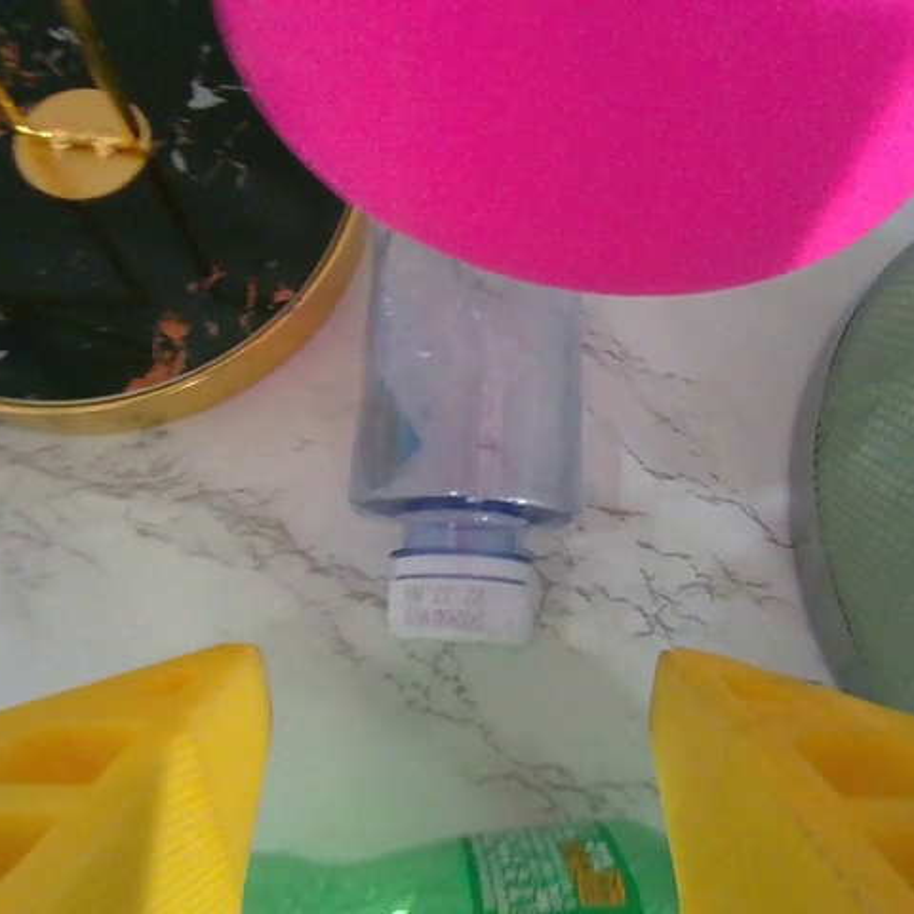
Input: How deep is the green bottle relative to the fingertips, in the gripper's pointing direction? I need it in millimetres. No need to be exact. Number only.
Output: 18
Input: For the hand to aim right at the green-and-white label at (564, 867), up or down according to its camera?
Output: down
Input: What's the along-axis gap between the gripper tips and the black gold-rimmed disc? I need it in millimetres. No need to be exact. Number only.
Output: 116
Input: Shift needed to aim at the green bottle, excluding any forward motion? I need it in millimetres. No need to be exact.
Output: right 28 / down 68
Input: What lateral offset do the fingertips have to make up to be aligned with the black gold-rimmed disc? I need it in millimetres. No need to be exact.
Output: left 89
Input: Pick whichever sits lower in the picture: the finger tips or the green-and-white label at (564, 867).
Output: the green-and-white label at (564, 867)
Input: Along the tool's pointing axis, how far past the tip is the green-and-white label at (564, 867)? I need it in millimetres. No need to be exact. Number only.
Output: 18
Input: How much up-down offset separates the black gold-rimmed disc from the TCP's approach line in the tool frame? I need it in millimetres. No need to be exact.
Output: up 11
